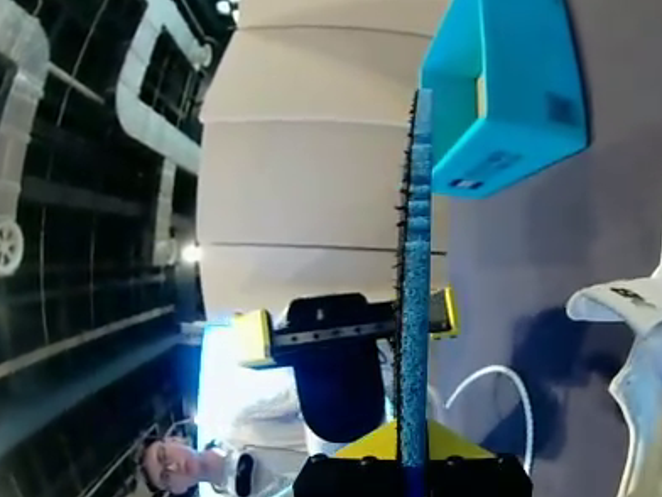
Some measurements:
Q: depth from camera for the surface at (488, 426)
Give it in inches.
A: 21.6
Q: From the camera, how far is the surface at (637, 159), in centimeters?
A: 24.9
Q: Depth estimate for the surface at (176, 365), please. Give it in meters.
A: 5.865
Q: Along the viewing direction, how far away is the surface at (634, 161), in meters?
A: 0.254
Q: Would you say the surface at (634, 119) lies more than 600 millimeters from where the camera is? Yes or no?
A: no
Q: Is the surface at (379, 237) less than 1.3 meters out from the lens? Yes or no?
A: no
